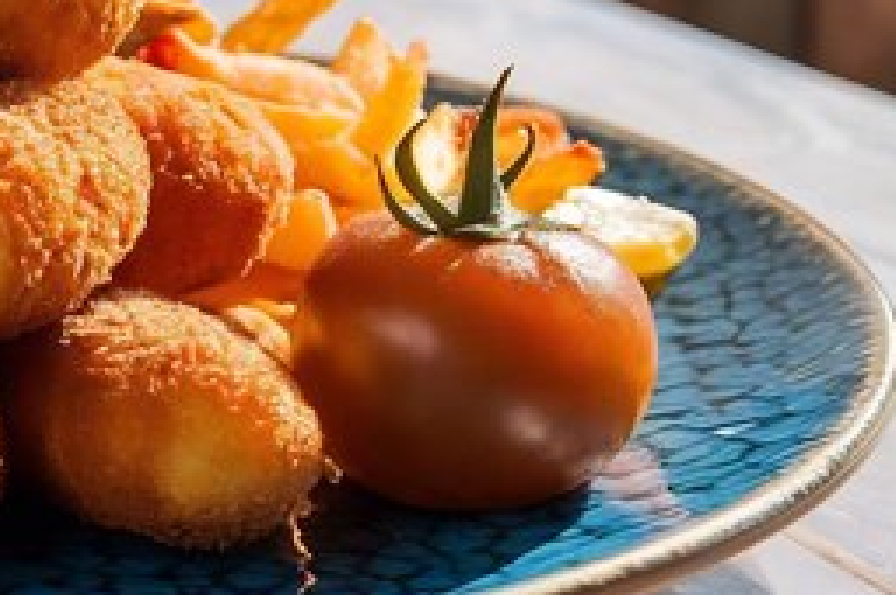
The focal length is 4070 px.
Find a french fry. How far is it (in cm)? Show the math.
Position in the image: (250, 71)
Edge pixels: (145, 47), (362, 103)
Apparent span = √((362 - 145)² + (103 - 47)²) = 224 px
Physical span ≈ 3.8 cm
Distance from the camera = focal length × physical span / apparent span = 4070 × 3.8 / 224 = 69.0 cm
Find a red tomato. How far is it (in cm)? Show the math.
Position in the image: (474, 362)
Edge pixels: (295, 351), (652, 372)
Apparent span = √((652 - 295)² + (372 - 351)²) = 358 px
Physical span ≈ 5.2 cm
Distance from the camera = focal length × physical span / apparent span = 4070 × 5.2 / 358 = 59.1 cm
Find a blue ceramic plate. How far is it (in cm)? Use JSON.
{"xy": [8, 593], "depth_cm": 56.9}
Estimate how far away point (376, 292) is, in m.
0.59
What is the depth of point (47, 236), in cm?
57.4
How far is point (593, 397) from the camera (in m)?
0.59
